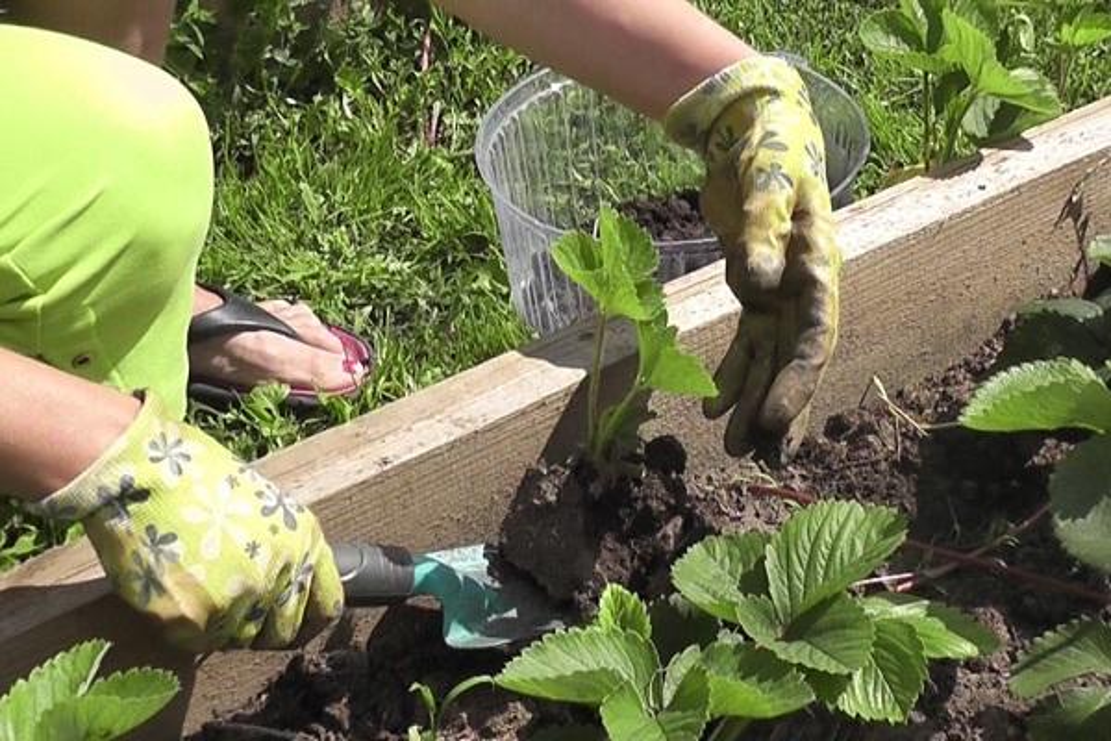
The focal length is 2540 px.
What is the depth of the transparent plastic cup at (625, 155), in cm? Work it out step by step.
Edges: (503, 260), (859, 105)
Physical size ≈ 28.8 cm
Apparent size = √((859 − 503)² + (260 − 105)²) = 388 px
Distance = focal length × physical size / apparent size = 2540 × 28.8 / 388 = 188.5 cm
